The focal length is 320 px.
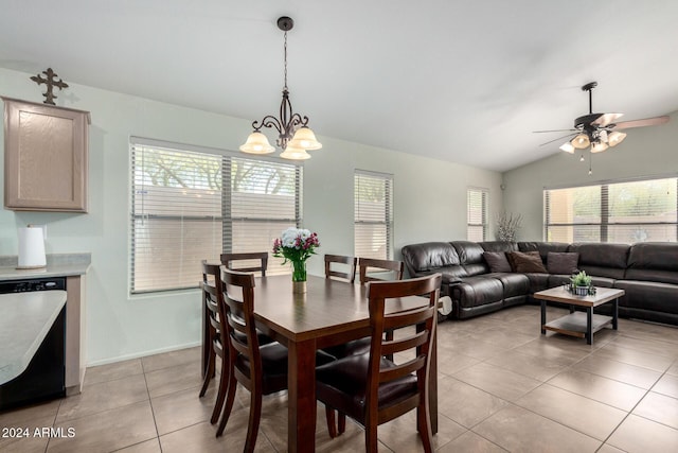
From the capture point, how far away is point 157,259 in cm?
329

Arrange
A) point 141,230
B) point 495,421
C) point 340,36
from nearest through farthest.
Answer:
point 495,421, point 340,36, point 141,230

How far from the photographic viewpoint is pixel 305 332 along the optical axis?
4.45ft

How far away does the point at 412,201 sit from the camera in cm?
543

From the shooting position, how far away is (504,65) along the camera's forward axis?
10.6ft

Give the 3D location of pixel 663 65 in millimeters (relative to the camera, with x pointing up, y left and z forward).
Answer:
(1864, -3758, 3680)

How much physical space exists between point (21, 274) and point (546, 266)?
684 cm

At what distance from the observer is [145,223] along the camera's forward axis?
3221mm

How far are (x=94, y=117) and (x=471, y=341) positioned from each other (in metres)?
4.41

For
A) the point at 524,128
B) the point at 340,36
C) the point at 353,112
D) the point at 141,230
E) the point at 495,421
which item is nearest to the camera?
the point at 495,421

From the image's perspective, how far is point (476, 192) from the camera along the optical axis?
6609 mm

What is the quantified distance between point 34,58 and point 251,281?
108 inches

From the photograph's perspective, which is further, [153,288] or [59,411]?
[153,288]

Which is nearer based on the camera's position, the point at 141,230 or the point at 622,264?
the point at 141,230

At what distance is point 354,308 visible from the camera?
178cm

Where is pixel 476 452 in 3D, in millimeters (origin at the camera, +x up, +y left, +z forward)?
(-1262, -767, 1777)

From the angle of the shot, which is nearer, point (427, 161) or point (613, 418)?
point (613, 418)

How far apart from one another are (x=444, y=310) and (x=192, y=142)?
373 centimetres

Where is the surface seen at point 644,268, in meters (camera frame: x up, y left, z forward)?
(-0.64, -4.62, 4.81)

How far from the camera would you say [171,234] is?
3.36m

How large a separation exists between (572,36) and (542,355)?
9.91 ft

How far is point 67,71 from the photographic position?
2.68m

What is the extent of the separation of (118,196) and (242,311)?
7.45ft
